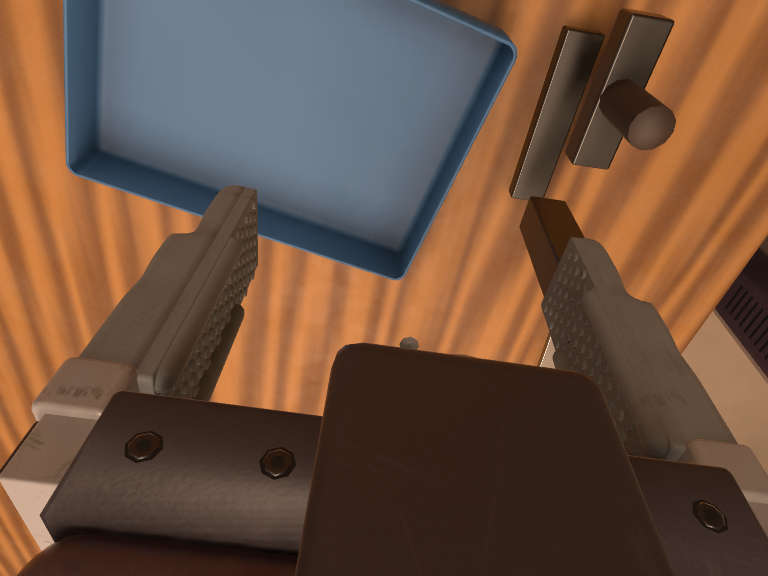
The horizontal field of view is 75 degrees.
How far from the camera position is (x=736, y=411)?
5.940 feet

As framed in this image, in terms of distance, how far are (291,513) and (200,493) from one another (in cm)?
1.2

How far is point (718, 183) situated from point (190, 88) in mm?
469

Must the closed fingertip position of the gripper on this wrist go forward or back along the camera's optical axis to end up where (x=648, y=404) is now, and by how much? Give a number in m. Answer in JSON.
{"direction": "back", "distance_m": 0.057}

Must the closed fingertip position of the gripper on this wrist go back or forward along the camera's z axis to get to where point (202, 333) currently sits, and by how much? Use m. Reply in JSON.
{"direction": "back", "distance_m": 0.045}

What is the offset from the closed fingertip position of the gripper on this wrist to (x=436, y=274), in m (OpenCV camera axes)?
(0.047, -0.002, 0.364)

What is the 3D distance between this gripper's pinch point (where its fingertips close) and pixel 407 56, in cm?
28.8

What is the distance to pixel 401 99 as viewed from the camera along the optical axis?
410 mm

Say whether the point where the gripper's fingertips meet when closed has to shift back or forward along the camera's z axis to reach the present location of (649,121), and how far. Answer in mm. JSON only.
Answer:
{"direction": "forward", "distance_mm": 98}

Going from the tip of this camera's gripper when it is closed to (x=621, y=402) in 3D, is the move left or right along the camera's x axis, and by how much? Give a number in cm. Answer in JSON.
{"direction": "right", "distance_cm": 4.5}

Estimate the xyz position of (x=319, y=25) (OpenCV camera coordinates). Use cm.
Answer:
(-4.9, -20.0, 37.9)

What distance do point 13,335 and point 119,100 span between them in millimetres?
359

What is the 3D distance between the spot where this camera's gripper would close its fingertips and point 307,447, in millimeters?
96

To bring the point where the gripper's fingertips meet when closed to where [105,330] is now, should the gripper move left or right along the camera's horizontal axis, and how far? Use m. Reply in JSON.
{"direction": "left", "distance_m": 0.060}

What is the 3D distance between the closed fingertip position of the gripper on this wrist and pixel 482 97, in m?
0.28

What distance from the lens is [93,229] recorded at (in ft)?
1.65

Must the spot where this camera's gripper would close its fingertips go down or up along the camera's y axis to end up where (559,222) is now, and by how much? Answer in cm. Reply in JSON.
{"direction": "up", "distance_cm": 3.6}

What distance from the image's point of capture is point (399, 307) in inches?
21.69

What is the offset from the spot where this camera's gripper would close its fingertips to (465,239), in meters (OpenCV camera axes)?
(0.073, -0.036, 0.336)

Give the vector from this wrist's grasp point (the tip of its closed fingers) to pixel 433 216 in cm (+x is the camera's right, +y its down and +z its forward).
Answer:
(3.4, -4.9, 26.5)
